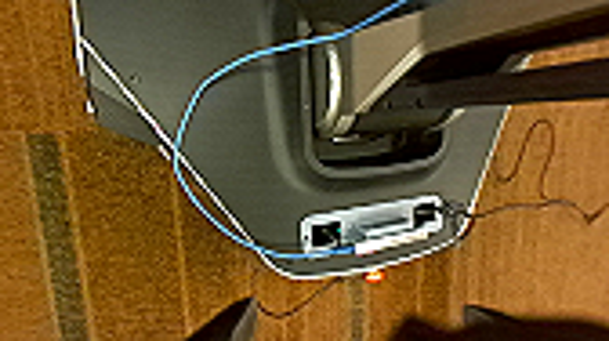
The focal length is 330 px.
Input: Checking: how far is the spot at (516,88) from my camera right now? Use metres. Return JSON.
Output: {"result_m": 0.20}
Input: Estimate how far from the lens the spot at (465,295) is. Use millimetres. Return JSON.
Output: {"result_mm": 1001}
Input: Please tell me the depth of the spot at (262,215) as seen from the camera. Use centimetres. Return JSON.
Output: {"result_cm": 40}
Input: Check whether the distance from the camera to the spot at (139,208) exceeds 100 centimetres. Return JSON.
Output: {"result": false}
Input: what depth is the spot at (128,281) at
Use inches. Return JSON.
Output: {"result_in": 26}
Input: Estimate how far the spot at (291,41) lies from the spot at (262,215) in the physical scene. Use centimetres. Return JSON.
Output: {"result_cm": 21}
